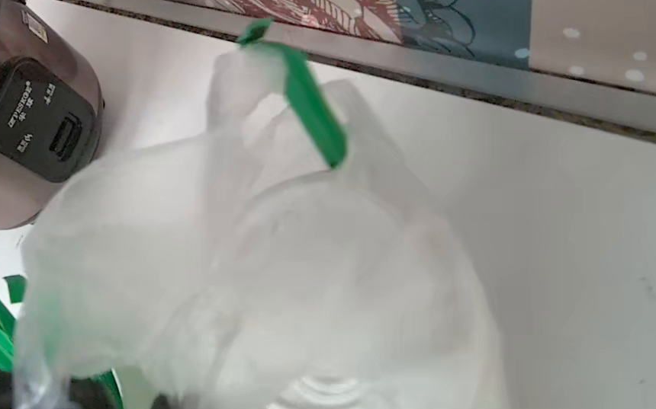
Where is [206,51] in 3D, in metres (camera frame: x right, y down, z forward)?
(-0.113, -0.135, 0.465)

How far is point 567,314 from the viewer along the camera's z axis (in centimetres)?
32.9

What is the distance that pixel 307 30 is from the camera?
0.465 m

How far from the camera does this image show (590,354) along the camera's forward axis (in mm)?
321

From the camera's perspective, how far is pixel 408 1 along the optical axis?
0.390 metres

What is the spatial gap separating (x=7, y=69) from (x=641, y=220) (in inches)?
15.91

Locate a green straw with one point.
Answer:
[308,103]

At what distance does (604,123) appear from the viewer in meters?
0.366

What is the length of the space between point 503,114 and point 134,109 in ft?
1.012

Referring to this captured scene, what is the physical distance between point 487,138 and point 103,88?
35.7cm

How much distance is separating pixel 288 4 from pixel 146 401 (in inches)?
16.07

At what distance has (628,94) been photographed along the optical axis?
14.79 inches

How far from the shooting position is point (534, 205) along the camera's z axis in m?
0.351

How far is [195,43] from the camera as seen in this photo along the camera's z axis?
18.57 inches

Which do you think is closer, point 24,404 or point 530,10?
point 24,404

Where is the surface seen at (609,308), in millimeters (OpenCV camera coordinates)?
(136, 46, 326)

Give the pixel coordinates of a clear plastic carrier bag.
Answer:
[284, 278]
